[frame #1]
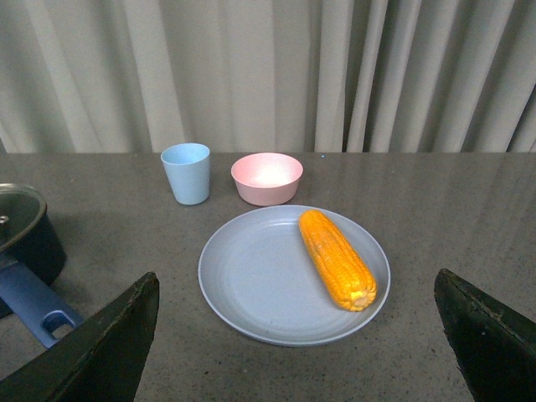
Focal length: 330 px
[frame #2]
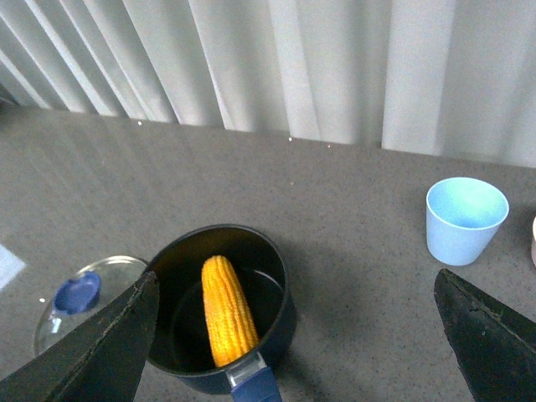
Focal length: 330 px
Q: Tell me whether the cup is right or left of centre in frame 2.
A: right
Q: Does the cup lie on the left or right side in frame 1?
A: left
